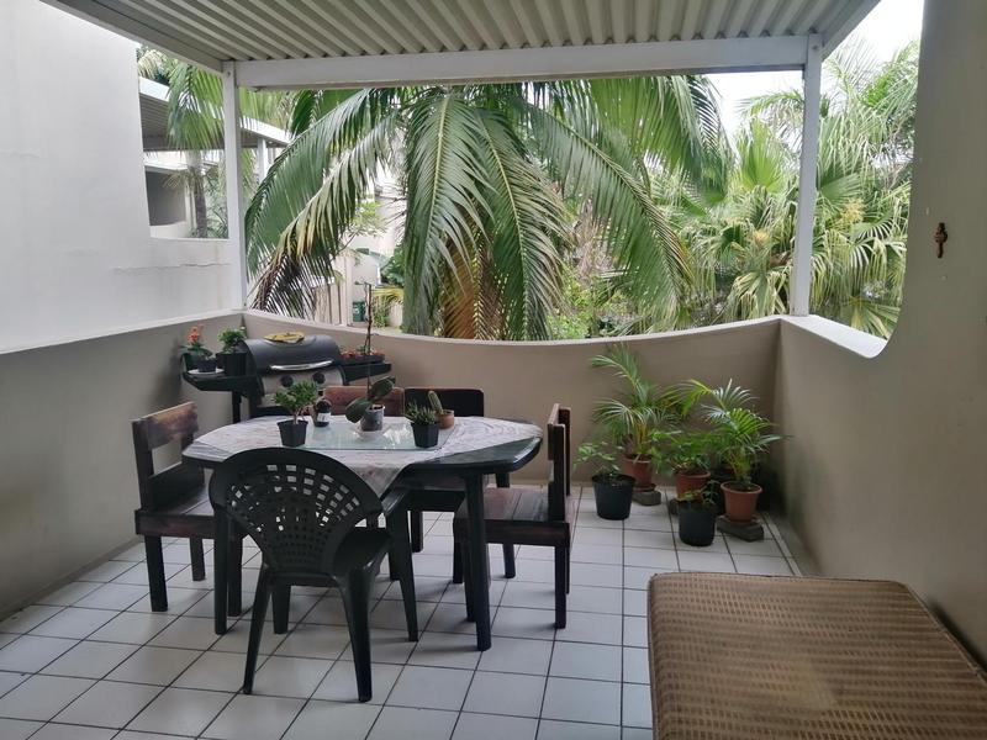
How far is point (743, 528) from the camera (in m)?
3.873
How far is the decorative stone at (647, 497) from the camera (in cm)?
480.2
